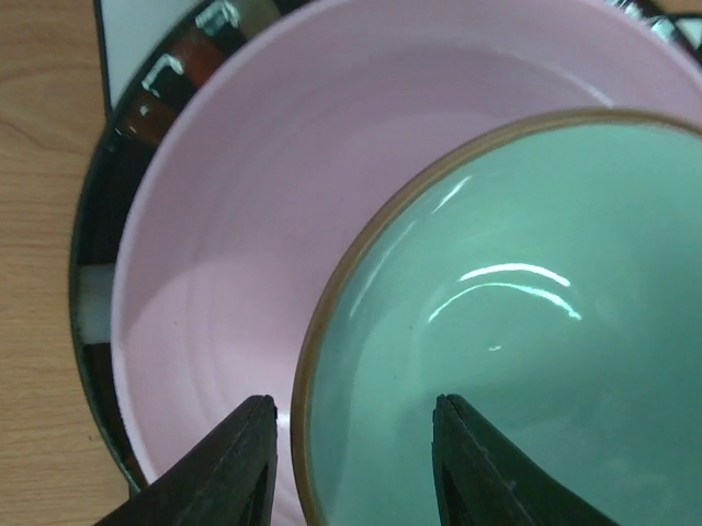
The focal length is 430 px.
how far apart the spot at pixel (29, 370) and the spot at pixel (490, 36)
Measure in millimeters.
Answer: 202 millimeters.
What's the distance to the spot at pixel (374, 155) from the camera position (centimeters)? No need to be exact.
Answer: 14 centimeters.
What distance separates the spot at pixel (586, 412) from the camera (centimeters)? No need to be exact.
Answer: 13 centimeters.
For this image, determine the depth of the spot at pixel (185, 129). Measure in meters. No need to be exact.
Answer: 0.11 meters.
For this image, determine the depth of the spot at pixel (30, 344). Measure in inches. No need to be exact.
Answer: 6 inches.
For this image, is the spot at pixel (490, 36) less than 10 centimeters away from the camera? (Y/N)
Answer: N.
